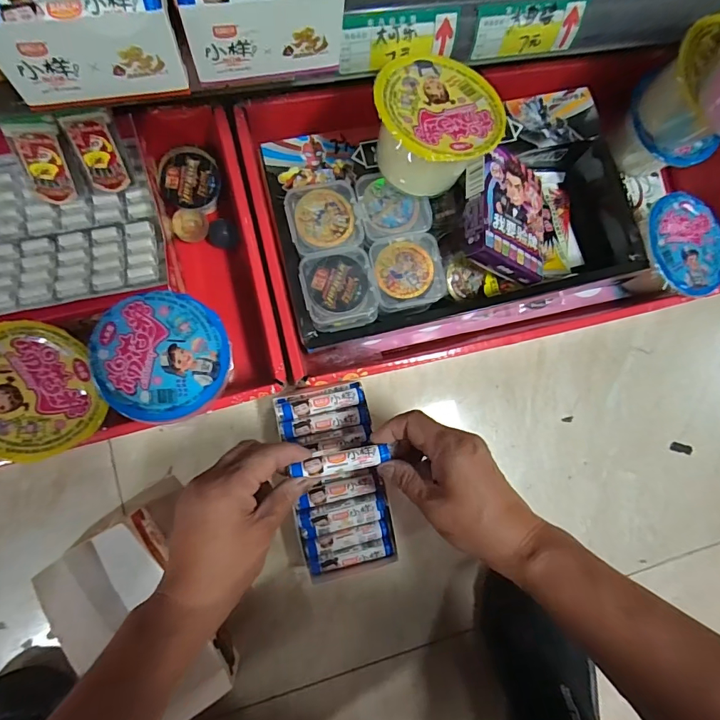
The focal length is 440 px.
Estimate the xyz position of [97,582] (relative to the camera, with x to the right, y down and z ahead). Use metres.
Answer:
(-0.236, 0.199, 0.397)

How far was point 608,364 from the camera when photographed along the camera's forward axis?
50.1 centimetres

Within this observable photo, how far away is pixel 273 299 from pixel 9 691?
15.49 inches

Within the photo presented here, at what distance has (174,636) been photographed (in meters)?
0.255

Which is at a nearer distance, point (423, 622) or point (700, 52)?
point (700, 52)

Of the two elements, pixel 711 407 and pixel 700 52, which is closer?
pixel 700 52

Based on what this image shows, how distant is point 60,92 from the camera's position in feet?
0.731

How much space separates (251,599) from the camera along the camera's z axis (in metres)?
0.416

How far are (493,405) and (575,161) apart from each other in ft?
0.832

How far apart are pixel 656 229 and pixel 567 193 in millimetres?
85

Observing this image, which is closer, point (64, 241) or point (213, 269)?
point (64, 241)

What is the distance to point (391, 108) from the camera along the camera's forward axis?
0.294 meters

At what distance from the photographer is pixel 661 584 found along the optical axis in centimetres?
48.3

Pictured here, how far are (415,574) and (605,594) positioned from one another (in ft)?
0.714

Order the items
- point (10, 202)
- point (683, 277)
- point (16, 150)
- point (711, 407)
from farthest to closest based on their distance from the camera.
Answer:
point (711, 407)
point (683, 277)
point (10, 202)
point (16, 150)

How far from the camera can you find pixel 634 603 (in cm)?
25.9

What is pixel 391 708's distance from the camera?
0.434 metres

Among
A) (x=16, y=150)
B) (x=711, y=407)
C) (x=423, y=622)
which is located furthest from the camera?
(x=711, y=407)

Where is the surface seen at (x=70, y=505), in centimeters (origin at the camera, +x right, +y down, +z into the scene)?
(-26.8, 13.5, 40.9)

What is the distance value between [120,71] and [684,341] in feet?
1.918

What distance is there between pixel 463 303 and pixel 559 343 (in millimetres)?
170

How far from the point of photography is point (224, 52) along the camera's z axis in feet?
0.757

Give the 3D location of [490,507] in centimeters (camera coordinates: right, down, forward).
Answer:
(8.7, 9.8, 29.4)
